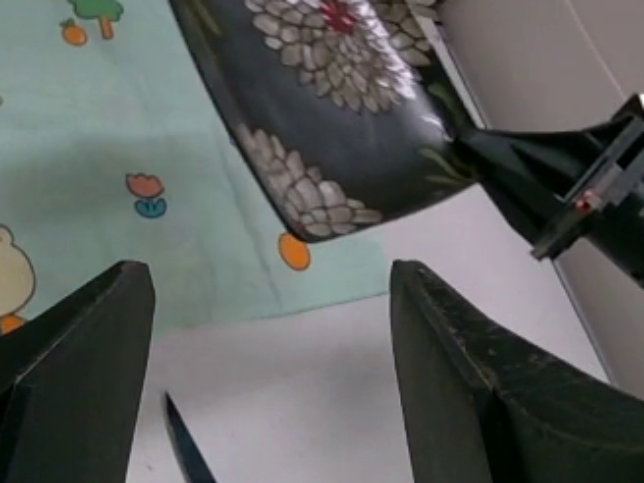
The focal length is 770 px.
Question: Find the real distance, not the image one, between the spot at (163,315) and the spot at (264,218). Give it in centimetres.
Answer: about 13.6 centimetres

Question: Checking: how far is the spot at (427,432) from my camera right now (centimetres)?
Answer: about 11.2 centimetres

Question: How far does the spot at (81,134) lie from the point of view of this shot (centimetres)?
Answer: about 54.9 centimetres

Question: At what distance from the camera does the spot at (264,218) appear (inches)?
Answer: about 24.8 inches

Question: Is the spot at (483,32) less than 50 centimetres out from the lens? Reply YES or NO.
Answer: NO

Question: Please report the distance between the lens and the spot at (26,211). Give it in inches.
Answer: about 19.5 inches

